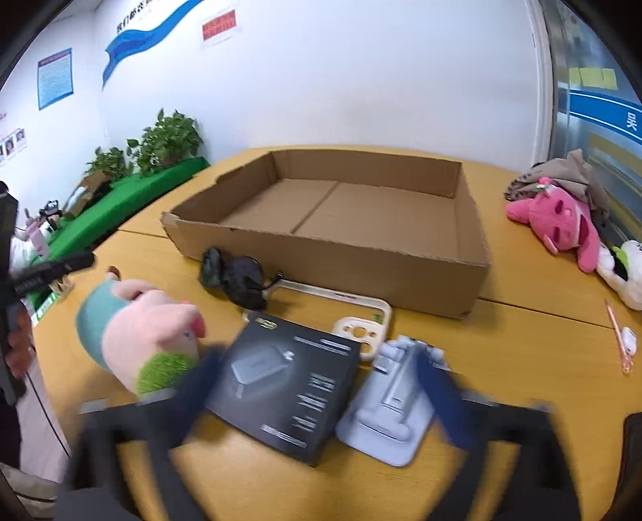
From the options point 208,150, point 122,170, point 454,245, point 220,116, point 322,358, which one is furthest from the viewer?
point 122,170

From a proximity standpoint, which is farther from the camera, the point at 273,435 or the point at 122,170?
the point at 122,170

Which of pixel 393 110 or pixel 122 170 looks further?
pixel 122 170

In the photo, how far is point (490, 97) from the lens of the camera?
52.9 centimetres

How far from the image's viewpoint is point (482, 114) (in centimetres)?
58.8

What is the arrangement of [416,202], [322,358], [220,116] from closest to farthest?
[322,358] < [416,202] < [220,116]

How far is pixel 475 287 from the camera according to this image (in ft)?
0.647

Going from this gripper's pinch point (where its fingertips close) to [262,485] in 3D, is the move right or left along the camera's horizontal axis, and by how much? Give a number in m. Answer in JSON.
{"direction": "left", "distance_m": 0.044}

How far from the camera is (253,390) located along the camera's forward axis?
16.4 cm

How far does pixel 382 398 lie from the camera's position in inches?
6.74

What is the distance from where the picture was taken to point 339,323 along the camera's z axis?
0.811ft

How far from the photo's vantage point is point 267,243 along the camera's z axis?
0.803 feet

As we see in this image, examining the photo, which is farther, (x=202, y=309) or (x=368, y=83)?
(x=368, y=83)

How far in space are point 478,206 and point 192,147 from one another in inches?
54.96

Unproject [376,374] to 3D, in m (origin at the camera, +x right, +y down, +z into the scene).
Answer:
(0.049, 0.083, 0.194)

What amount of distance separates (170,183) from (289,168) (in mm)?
937

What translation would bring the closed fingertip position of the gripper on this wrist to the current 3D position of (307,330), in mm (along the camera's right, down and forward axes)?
(-10, 9, 74)

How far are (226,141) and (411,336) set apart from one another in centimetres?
129.3

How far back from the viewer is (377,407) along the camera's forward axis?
0.544 feet

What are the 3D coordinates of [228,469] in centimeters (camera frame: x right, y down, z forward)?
(-7.2, 15.6, 14.4)

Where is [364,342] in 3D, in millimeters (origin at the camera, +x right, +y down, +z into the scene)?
(43, 62, 223)

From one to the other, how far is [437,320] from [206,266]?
27.9 cm

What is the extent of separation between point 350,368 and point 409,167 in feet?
1.343

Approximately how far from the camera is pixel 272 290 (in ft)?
0.952

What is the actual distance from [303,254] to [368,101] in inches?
33.06

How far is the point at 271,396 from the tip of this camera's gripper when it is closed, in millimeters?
68

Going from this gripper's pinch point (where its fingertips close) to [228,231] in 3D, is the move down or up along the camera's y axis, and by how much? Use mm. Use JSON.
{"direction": "up", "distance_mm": 86}
